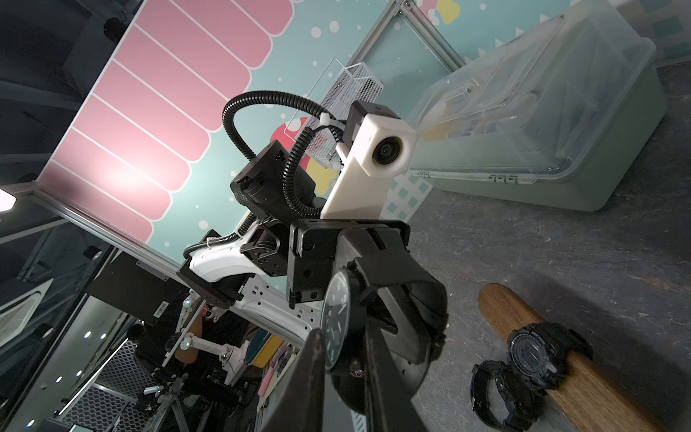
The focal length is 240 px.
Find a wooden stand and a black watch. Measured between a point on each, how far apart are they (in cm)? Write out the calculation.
Wooden stand: pixel (594, 402), depth ≈ 21.2 cm
Black watch: pixel (541, 344), depth ≈ 24.6 cm
Difference across the image ≈ 3.5 cm
Depth difference = 24.6 - 21.2 = 3.4 cm
Total distance = √(difference across the image² + depth difference²) = √(3.5² + 3.4²) = 4.9 cm
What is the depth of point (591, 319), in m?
0.306
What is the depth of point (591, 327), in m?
0.303
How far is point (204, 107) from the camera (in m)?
0.694
